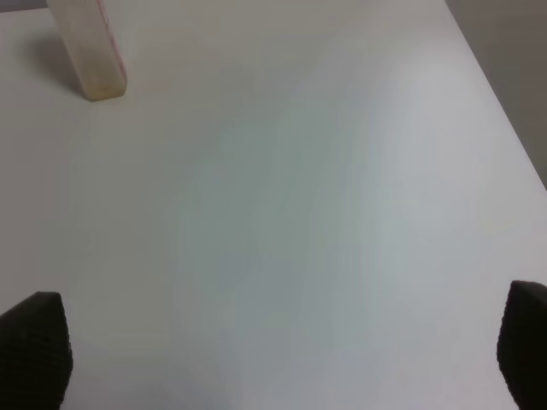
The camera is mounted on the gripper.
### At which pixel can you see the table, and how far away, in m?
<298, 213>, 0.420 m

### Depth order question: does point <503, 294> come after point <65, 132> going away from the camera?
no

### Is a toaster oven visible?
no

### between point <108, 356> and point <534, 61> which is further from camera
Of point <108, 356> and point <534, 61>, the one with the larger depth is point <534, 61>.

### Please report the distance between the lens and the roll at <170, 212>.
The camera can't see the roll from here.

